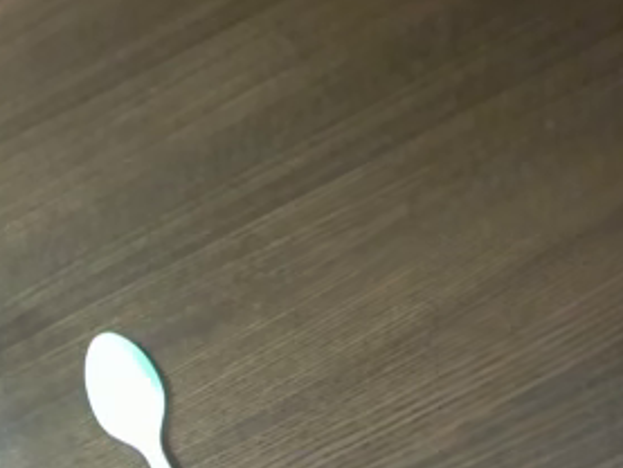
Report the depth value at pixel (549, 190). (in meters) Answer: Approx. 0.385 meters.
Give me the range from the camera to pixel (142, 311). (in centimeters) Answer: Approx. 37.2 centimeters.
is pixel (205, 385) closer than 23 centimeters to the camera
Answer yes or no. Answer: No.
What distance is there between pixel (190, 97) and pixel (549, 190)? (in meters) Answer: Approx. 0.194 meters.
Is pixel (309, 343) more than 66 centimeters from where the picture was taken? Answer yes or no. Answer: No.
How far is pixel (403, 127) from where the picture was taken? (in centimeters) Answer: Approx. 40.5 centimeters.
